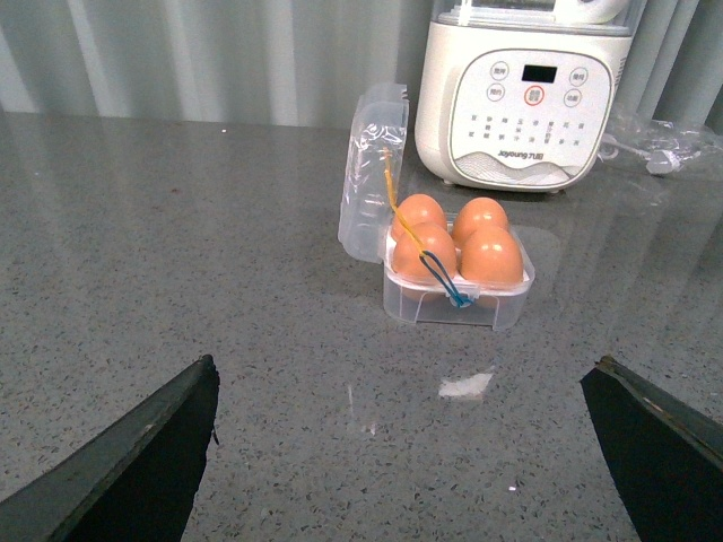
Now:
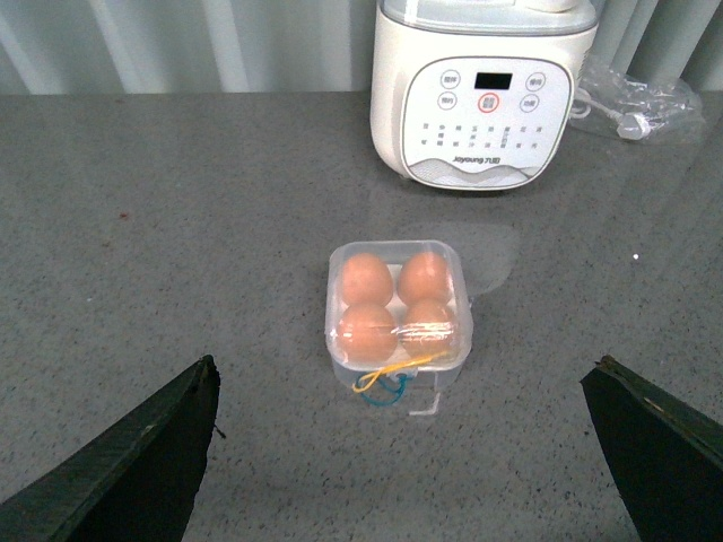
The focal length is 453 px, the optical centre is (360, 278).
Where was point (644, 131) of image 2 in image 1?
[674, 164]
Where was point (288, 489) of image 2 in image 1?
[336, 398]
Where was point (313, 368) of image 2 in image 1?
[362, 305]
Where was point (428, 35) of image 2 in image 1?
[480, 31]
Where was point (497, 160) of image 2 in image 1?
[540, 156]
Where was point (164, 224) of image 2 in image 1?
[213, 199]
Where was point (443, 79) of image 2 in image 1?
[493, 71]
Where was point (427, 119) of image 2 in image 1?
[476, 110]
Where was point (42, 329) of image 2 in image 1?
[84, 260]
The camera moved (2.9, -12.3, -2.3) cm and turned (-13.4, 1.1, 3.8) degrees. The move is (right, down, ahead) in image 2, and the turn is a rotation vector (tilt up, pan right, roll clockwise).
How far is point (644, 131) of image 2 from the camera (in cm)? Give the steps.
Match in image 1: (674, 164)
Lens distortion: small
With the camera's turn undone = (674, 164) rotated by (13.4, -1.1, -3.8) degrees = (679, 21)
Parallax in y = 21 − 131 = -110 px
Pixels from centre = 21 − 278 = -257 px
Depth = (focal length × move down − pixels from centre × move ahead) ÷ parallax = (453 × (-12.3) − (-257) × (-2.3)) ÷ (-110) = (-5571.9 − 591.1) ÷ (-110) = -6163 ÷ (-110) = 56.0 cm
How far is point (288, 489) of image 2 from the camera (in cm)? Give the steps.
Match in image 1: (336, 398)
Lens distortion: small
With the camera's turn undone = (336, 398) rotated by (13.4, -1.1, -3.8) degrees = (332, 291)
Parallax in y = 291 − 489 = -198 px
Pixels from centre = 291 − 278 = 13 px
Depth = (focal length × move down − pixels from centre × move ahead) ÷ parallax = (453 × (-12.3) − 13 × (-2.3)) ÷ (-198) = (-5571.9 − (-29.9)) ÷ (-198) = -5542 ÷ (-198) = 28.0 cm
